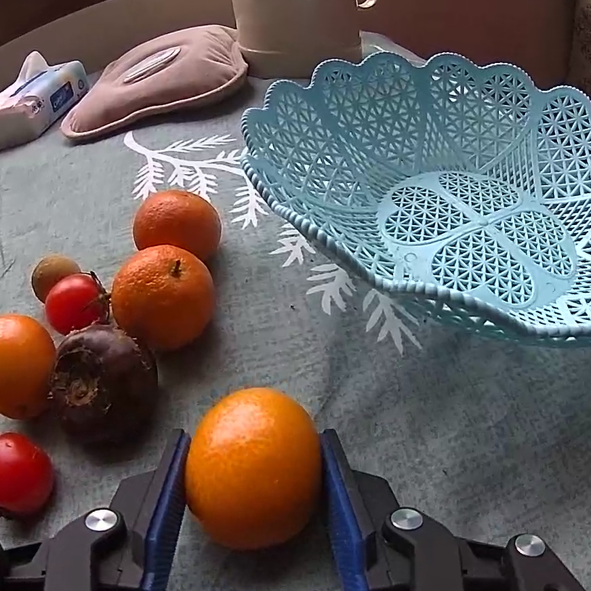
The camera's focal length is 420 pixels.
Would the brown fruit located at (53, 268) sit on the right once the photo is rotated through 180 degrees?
Yes.
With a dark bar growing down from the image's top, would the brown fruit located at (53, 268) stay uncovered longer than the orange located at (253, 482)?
No.
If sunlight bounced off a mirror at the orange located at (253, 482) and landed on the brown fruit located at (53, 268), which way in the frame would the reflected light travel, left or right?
Left.
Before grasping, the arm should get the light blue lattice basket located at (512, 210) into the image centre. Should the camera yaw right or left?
Right.
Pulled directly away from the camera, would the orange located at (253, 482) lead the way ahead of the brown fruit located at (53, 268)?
No.
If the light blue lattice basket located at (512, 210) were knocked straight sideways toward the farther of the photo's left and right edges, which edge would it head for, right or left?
Left.
